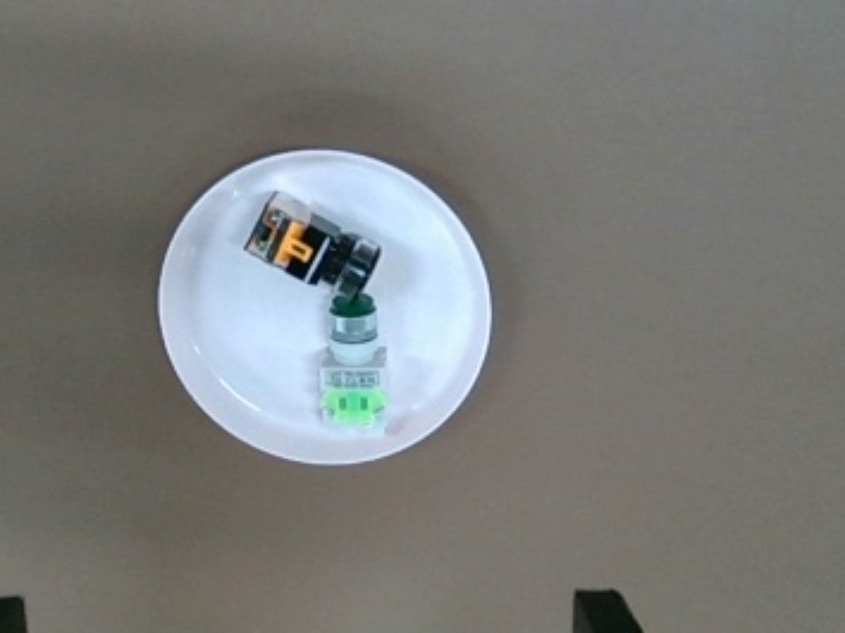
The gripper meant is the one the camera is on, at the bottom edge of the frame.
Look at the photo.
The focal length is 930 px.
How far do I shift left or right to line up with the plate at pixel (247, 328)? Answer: Left: 5.1 centimetres
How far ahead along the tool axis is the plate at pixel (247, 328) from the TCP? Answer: 36.7 centimetres
